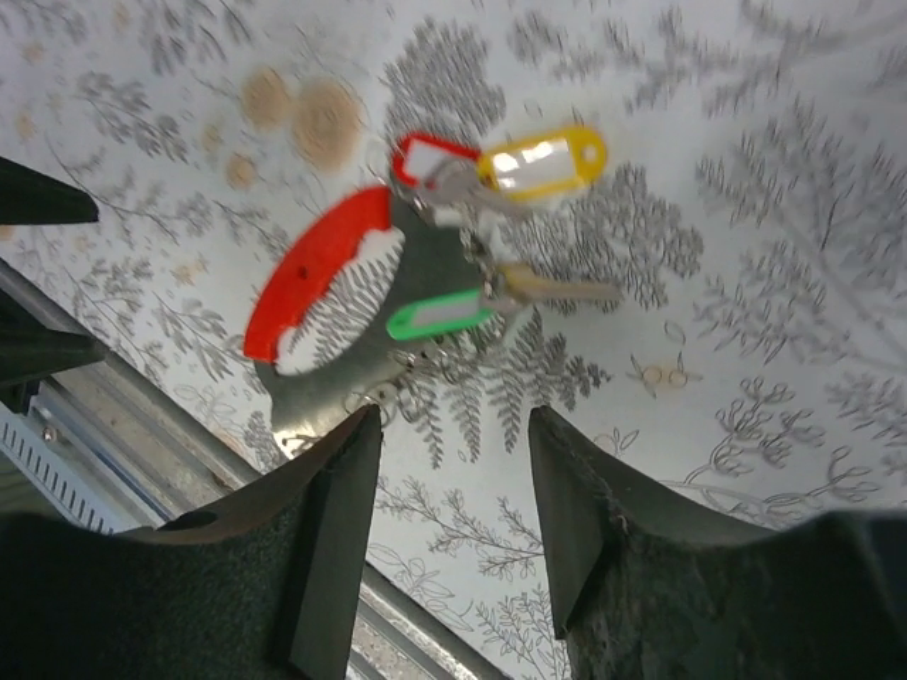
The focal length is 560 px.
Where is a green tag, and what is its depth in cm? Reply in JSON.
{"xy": [451, 312], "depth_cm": 22.3}
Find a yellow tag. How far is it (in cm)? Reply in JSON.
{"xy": [559, 162], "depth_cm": 20.6}
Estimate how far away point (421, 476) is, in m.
0.254
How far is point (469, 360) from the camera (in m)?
0.236
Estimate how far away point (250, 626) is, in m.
0.061
